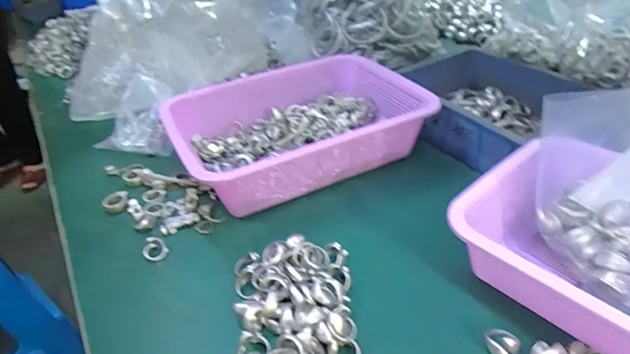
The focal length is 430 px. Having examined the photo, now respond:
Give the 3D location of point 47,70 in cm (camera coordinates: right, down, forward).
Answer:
(-54.8, -21.9, 87.9)

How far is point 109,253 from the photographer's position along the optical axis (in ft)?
1.47

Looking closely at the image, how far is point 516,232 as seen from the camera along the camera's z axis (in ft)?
1.36

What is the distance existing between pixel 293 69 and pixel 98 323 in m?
0.41

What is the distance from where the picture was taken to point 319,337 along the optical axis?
32.6cm

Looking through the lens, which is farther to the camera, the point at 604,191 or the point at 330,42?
the point at 330,42

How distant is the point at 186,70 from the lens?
2.302 ft

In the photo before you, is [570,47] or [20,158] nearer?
[570,47]

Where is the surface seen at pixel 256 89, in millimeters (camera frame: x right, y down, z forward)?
(-84, -127, 620)

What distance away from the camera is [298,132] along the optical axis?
0.54 metres

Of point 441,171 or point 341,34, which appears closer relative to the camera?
point 441,171

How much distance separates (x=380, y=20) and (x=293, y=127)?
0.870 feet

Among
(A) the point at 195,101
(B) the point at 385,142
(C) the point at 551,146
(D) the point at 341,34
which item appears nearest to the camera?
(C) the point at 551,146

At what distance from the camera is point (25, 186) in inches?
69.36

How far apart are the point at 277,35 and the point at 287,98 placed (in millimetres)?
336

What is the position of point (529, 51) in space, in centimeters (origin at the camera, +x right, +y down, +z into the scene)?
(29.7, -17.4, 59.5)

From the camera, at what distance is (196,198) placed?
1.680 feet

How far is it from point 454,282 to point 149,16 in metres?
0.52

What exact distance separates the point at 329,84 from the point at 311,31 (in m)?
0.12

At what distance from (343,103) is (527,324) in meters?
0.35

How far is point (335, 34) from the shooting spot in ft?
2.28

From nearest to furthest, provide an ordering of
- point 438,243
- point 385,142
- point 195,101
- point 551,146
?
1. point 551,146
2. point 438,243
3. point 385,142
4. point 195,101

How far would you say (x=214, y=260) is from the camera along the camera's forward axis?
1.417 feet
